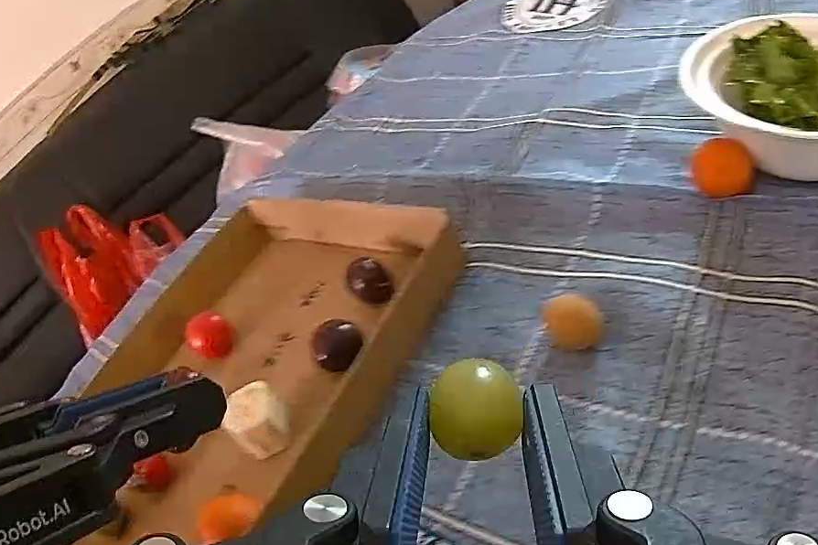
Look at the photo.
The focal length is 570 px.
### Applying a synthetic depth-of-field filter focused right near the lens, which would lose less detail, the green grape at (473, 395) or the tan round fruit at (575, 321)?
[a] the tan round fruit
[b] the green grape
[b]

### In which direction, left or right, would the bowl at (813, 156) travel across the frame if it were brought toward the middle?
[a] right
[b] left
[b]

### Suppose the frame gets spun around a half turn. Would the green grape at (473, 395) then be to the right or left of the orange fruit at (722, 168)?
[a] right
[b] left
[a]

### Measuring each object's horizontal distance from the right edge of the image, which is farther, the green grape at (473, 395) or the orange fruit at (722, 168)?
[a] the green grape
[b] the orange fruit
[a]

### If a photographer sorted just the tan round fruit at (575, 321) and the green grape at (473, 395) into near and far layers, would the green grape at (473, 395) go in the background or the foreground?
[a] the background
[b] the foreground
[b]

